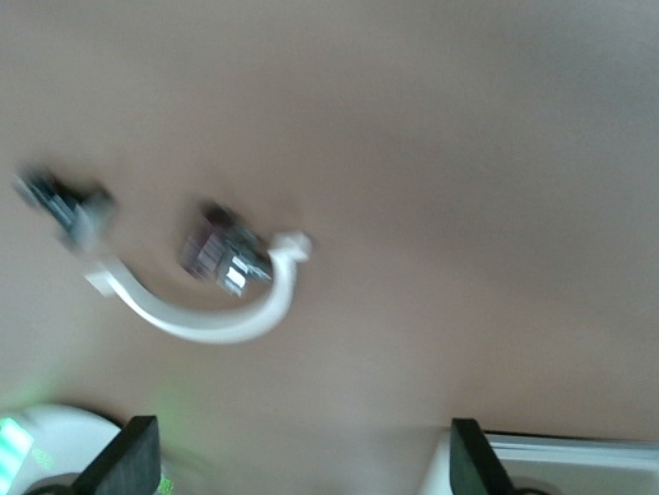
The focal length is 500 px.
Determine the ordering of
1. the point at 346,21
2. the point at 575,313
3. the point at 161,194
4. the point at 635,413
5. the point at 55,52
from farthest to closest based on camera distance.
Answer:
the point at 635,413
the point at 575,313
the point at 161,194
the point at 55,52
the point at 346,21

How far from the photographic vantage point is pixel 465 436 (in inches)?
5.17

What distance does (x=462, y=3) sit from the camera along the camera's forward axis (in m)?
0.305

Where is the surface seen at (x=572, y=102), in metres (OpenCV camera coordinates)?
(0.168, -0.100, 0.339)

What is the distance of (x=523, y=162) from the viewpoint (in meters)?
0.368

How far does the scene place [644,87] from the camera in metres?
0.330

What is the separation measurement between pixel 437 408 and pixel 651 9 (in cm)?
42.5

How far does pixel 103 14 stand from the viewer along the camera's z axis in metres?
0.320

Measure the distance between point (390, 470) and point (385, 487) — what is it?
1.92 inches

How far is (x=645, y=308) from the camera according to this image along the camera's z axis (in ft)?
1.477

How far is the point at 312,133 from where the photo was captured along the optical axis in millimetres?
362

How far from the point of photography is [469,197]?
1.274ft

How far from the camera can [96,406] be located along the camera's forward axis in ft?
1.924

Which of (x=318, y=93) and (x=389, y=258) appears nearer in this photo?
(x=318, y=93)

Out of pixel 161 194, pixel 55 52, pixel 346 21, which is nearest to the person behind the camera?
pixel 346 21

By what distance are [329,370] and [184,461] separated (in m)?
0.280

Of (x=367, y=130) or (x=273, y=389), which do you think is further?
(x=273, y=389)

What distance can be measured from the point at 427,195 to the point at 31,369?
0.474 metres

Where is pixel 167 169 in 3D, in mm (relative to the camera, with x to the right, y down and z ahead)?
(-126, -61, 386)

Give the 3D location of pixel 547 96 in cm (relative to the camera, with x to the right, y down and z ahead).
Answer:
(15.0, -10.4, 33.8)

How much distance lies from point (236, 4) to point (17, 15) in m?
0.145

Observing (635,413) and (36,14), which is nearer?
(36,14)

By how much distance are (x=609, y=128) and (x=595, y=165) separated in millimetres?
29
